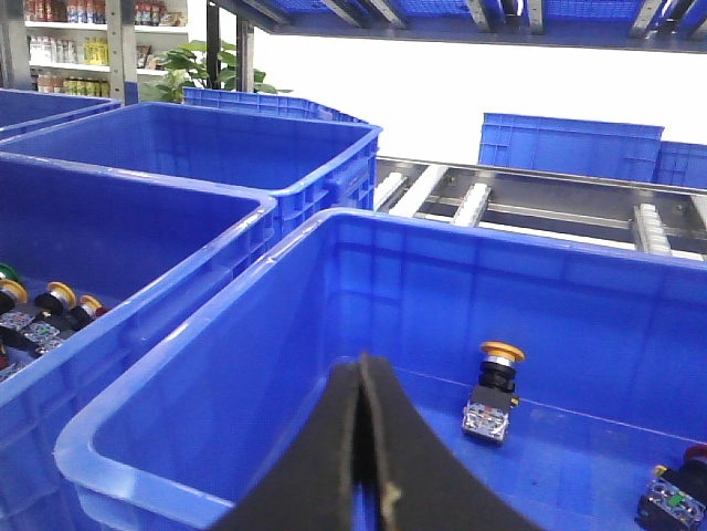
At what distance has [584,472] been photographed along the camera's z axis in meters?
0.409

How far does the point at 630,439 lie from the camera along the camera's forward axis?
1.424 feet

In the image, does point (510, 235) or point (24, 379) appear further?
point (510, 235)

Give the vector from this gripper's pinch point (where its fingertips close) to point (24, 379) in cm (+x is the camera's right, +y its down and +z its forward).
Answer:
(-16.5, 3.0, 15.2)

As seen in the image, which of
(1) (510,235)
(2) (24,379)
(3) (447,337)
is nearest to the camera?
(2) (24,379)

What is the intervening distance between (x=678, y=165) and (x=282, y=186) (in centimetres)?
80.4

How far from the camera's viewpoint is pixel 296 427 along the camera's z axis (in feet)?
1.463

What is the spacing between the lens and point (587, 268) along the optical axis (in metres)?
0.408

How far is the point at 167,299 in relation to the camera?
34.9cm

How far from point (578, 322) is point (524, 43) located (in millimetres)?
1051

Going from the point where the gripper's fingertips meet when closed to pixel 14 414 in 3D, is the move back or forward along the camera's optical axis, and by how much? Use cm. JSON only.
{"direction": "forward", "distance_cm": 14.4}

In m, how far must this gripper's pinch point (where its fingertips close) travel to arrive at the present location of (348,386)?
0.019

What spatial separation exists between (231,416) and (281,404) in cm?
7.9

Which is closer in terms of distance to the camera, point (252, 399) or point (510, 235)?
point (252, 399)

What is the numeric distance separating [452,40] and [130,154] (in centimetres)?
87.0

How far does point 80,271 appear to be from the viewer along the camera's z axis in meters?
0.604

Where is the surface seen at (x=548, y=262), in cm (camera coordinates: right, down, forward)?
(14.6, 0.7, 41.7)

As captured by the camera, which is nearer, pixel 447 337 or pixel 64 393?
pixel 64 393

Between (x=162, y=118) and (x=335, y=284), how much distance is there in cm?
52.9

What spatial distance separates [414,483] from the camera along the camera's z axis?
0.233 feet

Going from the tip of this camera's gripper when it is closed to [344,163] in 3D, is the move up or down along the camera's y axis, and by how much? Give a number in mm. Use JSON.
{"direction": "up", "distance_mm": 133}

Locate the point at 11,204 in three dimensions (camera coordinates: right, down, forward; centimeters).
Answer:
(-38.4, -5.5, 60.5)

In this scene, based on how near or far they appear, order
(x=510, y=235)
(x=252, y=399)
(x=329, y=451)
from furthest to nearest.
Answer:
1. (x=510, y=235)
2. (x=252, y=399)
3. (x=329, y=451)

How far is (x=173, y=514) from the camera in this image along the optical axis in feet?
0.647

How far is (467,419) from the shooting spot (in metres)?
0.426

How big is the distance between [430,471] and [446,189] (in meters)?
0.936

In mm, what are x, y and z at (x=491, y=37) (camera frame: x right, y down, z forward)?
(322, -524, 1319)
